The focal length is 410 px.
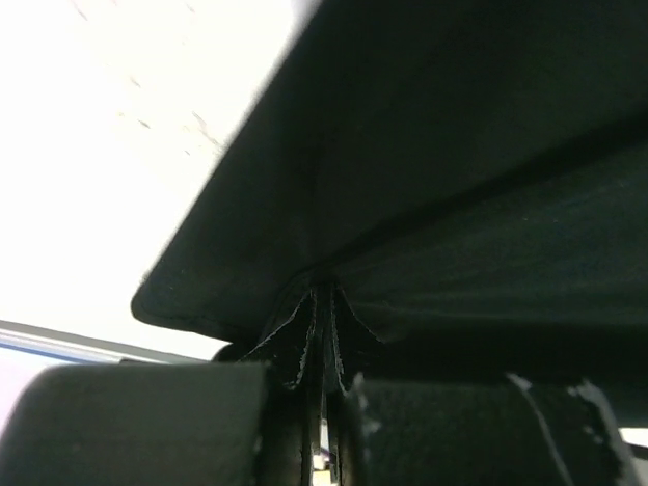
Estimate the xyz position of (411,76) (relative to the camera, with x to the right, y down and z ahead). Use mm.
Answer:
(16, -30, 73)

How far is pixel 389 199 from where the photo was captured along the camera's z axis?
4.07 inches

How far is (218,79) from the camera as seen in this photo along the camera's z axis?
0.082 meters

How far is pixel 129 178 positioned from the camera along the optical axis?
12.0cm

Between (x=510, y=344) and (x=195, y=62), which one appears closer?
(x=195, y=62)

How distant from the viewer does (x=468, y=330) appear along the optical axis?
0.160 metres

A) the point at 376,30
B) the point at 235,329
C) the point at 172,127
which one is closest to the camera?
the point at 376,30

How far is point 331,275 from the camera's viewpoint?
0.140 meters

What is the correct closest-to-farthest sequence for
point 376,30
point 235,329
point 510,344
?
1. point 376,30
2. point 510,344
3. point 235,329

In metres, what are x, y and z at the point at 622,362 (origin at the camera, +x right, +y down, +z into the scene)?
(0.118, 0.047, 0.157)

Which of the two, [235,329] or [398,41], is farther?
[235,329]

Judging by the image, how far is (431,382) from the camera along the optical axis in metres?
0.033

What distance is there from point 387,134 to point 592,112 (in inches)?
1.49

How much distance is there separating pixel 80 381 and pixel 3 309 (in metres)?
0.352

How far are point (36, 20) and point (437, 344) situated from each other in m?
0.167

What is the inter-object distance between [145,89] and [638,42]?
0.092 meters

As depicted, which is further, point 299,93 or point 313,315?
point 313,315

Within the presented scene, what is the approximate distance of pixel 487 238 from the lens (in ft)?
0.357

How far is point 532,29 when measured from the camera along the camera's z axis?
63 millimetres

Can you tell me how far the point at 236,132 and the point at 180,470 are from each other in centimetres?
7.8

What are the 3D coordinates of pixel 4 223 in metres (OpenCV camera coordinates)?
(-0.132, -0.008, 0.168)

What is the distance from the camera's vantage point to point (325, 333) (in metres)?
0.099

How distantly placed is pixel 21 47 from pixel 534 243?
0.129 m
